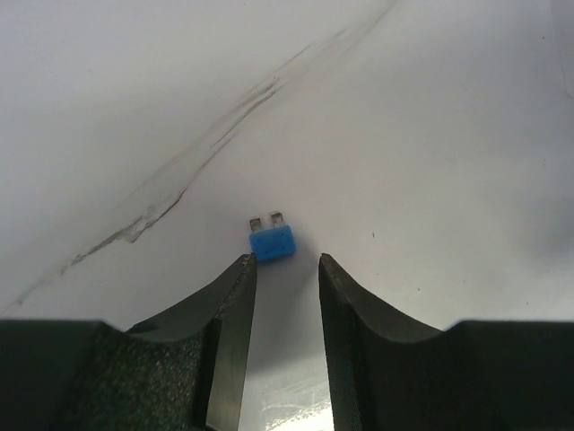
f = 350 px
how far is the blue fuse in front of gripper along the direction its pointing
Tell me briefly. About 0.7 cm.
